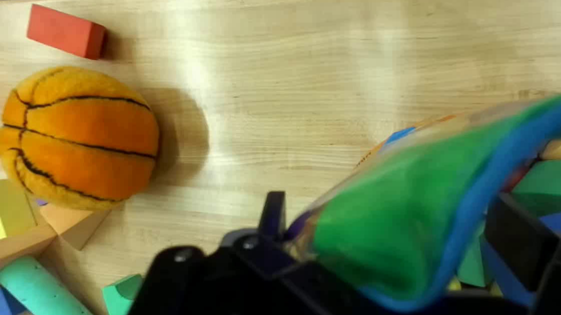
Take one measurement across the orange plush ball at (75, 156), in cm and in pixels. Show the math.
Actual span ≈ 12.2 cm
Endpoints: (66, 207), (93, 70)
Span in pixels = √((93 − 66)² + (207 − 70)²) = 140 px
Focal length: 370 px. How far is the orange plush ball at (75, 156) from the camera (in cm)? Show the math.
Depth = focal length × actual span / span in pixels = 370 × 12.2 / 140 = 32.2 cm
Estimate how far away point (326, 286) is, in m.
0.088
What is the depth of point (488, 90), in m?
0.295
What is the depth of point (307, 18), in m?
0.325
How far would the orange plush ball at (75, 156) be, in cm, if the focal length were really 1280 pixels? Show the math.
Depth = focal length × actual span / span in pixels = 1280 × 12.2 / 140 = 111.5 cm
